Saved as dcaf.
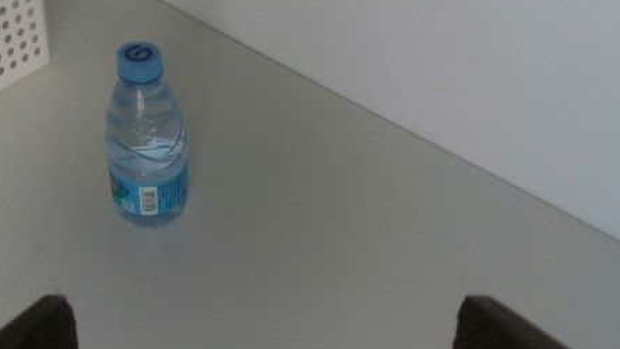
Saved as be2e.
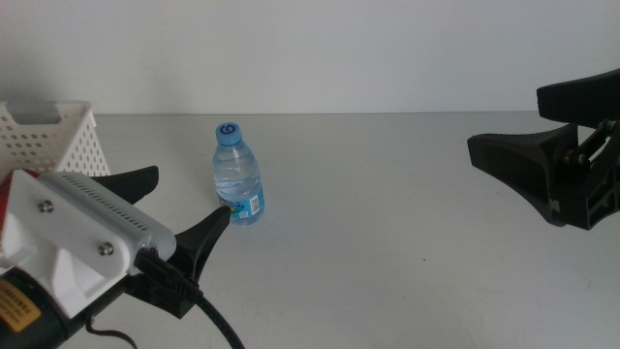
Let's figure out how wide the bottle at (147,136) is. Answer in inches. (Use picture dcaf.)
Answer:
2.4 inches
